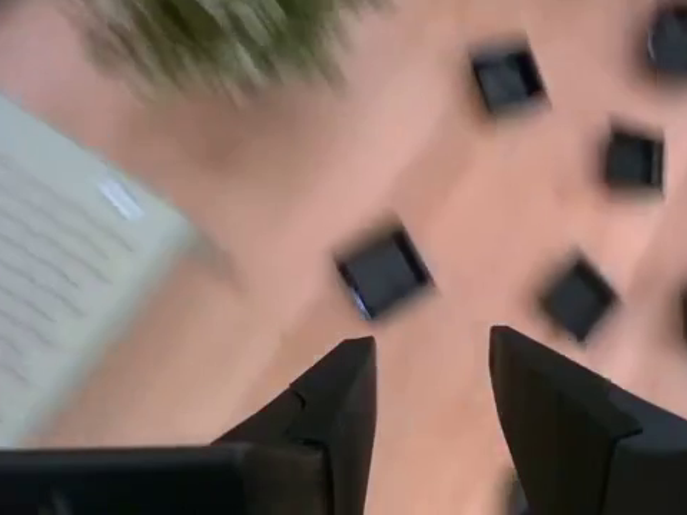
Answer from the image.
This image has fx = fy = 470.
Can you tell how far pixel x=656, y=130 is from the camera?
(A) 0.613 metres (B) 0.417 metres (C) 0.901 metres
B
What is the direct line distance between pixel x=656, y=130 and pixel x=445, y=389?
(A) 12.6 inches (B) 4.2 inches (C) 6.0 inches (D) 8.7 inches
A
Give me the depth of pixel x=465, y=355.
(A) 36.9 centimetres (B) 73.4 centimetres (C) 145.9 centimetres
A
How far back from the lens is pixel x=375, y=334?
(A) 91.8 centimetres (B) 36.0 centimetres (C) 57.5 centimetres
B
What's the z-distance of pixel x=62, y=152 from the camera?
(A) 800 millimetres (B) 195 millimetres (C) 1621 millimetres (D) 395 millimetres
B
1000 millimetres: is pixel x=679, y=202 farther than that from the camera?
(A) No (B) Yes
A
